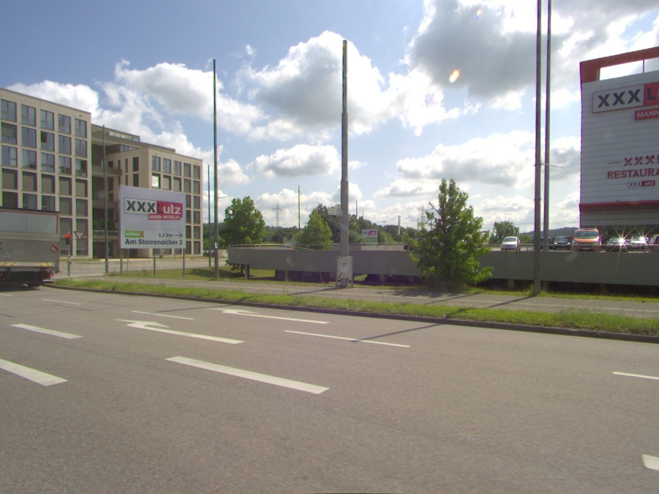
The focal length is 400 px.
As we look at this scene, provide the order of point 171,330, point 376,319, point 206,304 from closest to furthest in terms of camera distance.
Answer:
point 171,330 < point 376,319 < point 206,304

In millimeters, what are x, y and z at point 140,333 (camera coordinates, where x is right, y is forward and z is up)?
(-3857, 8483, -1700)

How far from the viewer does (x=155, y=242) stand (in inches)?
1212

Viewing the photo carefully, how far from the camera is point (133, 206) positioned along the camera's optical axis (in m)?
29.5

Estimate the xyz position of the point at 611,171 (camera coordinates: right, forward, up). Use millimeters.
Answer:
(42541, 58927, 10876)

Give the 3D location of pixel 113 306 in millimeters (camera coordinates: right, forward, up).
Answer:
(-6790, 13100, -1800)

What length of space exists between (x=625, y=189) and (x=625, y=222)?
465 cm

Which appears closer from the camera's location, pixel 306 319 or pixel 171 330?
pixel 171 330

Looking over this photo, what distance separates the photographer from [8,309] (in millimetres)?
12215

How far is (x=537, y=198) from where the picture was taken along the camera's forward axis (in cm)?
1288

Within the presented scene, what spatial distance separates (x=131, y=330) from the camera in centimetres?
878

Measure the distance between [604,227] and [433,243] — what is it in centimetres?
5773

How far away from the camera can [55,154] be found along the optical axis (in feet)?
243

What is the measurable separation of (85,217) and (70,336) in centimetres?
8115

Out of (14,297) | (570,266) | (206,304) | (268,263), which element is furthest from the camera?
(268,263)

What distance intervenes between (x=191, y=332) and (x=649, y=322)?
9.14 metres

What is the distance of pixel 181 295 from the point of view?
50.9 feet

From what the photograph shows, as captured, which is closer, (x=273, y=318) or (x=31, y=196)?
(x=273, y=318)

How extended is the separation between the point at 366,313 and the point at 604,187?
64.5 metres

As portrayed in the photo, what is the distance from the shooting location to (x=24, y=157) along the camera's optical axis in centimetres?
7005

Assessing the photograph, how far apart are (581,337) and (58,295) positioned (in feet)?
59.4

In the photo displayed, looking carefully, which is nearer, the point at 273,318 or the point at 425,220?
the point at 273,318

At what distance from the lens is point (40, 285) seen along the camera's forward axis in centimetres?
2255
